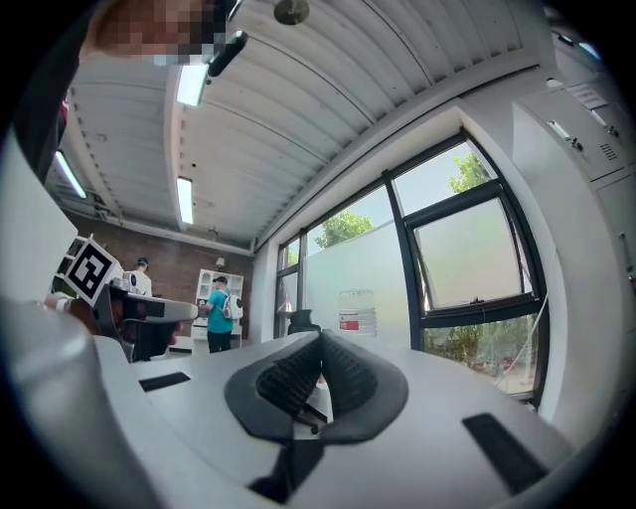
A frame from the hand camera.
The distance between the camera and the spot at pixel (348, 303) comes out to 3.1ft.
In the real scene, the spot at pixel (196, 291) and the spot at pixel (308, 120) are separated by 13.9ft, point to point.
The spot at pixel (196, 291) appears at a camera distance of 10.2ft.
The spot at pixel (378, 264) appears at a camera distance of 5.3ft.
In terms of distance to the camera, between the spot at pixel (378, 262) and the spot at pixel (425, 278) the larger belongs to the spot at pixel (378, 262).
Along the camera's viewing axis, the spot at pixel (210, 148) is 4.9ft out.
